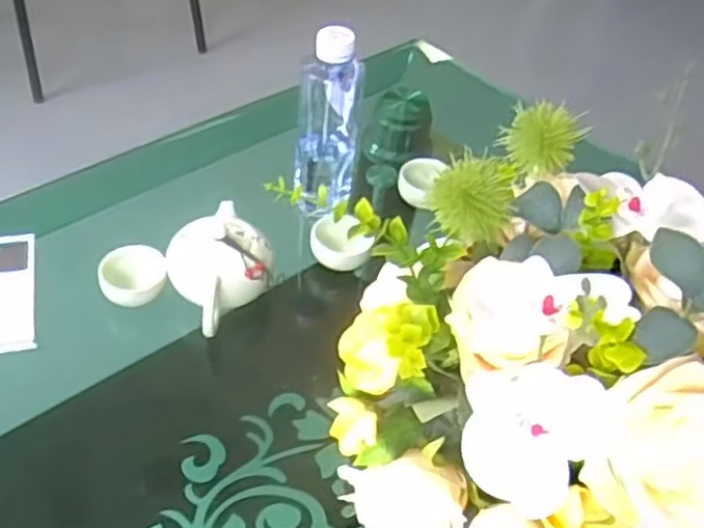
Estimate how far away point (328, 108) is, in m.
0.67
